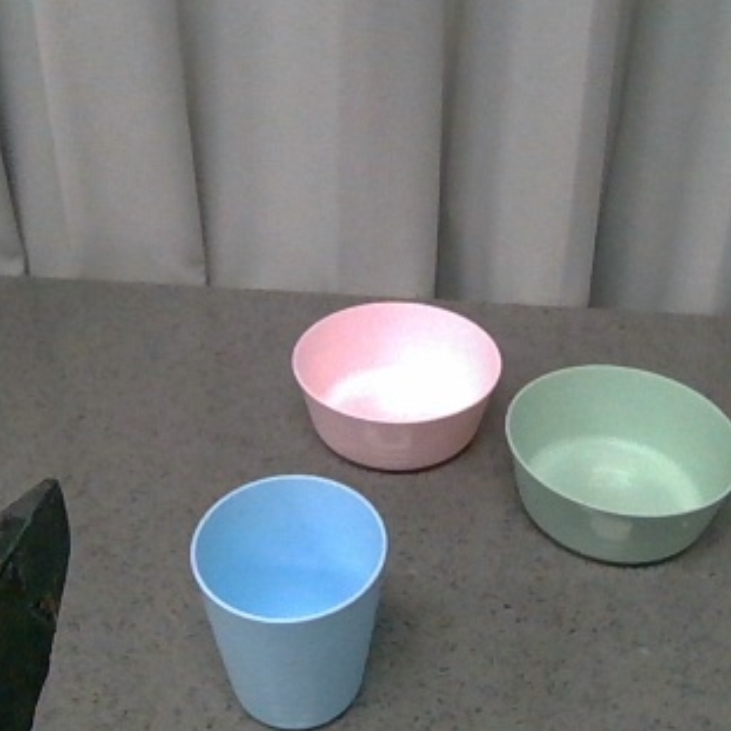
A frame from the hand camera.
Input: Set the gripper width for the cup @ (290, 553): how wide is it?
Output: 7.0 cm
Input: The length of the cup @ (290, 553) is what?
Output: 10.0 cm
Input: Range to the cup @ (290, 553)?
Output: 41.1 cm
